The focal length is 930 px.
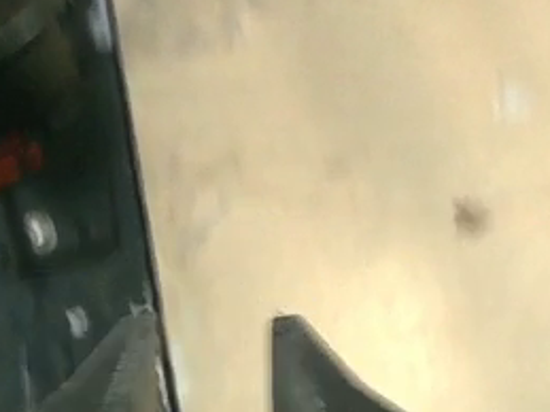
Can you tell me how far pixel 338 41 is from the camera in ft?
1.560

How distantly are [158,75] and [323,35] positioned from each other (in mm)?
90

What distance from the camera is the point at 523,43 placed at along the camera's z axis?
1.486ft

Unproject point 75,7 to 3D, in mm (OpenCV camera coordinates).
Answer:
(-107, -106, 484)

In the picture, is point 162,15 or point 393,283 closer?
point 393,283

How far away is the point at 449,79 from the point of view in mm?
451

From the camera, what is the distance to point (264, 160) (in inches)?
17.63

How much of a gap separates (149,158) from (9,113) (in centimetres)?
7.2

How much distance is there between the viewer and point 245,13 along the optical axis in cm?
49.7

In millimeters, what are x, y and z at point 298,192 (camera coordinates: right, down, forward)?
(10, -7, 435)

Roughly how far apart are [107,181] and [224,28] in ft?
0.363

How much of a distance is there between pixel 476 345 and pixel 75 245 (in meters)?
0.186

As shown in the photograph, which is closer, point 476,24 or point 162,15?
point 476,24

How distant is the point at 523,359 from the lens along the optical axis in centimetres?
37.8

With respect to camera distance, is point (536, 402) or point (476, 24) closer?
point (536, 402)

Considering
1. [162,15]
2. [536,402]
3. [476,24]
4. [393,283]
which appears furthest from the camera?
[162,15]

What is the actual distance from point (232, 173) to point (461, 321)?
0.427 ft

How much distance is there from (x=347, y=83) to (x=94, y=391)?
37.5 centimetres

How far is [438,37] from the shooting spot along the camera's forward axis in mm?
465

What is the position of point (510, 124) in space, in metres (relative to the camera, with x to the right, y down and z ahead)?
(0.109, -0.038, 0.432)

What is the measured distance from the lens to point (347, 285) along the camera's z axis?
0.407 metres

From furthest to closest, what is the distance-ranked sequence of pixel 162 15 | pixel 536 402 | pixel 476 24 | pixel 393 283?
pixel 162 15 → pixel 476 24 → pixel 393 283 → pixel 536 402

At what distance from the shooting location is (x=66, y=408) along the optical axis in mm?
94
